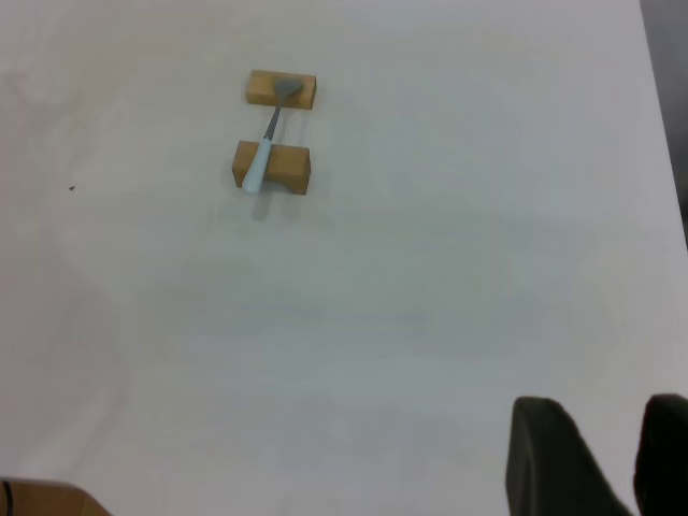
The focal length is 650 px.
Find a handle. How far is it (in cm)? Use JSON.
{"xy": [252, 183], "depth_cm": 54.3}
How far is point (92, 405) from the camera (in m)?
0.479
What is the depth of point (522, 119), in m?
0.605
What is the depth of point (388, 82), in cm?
63.1
